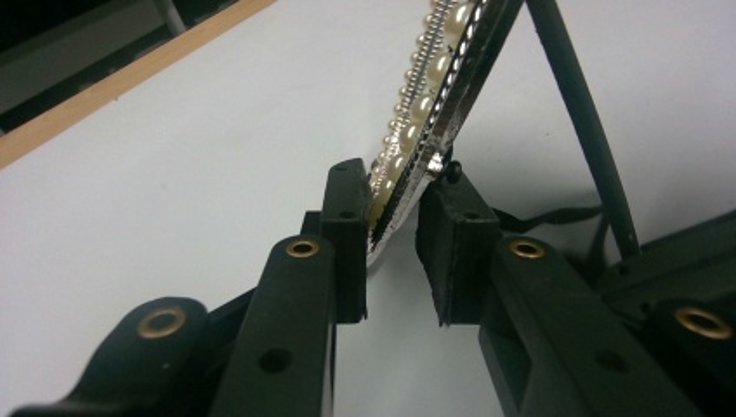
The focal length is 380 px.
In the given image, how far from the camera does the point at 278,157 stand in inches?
8.93

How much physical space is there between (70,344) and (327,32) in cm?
29.7

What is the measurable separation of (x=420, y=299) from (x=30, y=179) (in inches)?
10.40

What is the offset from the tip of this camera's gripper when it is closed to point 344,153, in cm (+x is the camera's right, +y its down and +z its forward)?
(-1.9, -2.8, 11.3)

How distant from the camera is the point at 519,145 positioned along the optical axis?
0.208 meters

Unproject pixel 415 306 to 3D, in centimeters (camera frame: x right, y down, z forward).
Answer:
(1.9, 4.0, 15.2)

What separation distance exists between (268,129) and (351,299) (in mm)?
187

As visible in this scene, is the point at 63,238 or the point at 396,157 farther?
the point at 63,238

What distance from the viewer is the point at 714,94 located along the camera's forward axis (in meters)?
0.215

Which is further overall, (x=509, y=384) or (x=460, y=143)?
(x=460, y=143)

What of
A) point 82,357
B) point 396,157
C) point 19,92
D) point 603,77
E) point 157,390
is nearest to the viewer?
point 157,390

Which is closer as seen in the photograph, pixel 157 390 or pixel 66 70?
pixel 157 390

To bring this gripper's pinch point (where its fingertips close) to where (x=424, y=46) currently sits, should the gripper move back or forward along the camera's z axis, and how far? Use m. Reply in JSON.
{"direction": "back", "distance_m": 0.020}

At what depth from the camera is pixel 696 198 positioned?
0.556 ft

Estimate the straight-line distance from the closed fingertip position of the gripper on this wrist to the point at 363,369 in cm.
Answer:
7.1

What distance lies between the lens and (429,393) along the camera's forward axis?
0.130 m

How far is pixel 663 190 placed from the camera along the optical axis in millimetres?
175

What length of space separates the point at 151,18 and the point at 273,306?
1941 mm

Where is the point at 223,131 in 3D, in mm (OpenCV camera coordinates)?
(-97, -52, 252)

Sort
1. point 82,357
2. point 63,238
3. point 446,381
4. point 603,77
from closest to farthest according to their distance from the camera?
point 446,381
point 82,357
point 63,238
point 603,77

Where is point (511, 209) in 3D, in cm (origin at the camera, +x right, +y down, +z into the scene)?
(6.8, 0.0, 17.9)

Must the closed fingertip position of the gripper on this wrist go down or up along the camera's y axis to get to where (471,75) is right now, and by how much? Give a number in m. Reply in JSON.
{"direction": "up", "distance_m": 0.024}

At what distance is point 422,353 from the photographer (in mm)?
140

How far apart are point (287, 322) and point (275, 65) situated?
0.954ft

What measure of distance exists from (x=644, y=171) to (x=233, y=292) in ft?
0.671

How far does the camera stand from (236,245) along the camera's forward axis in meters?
0.184

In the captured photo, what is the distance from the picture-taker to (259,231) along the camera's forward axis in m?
0.189
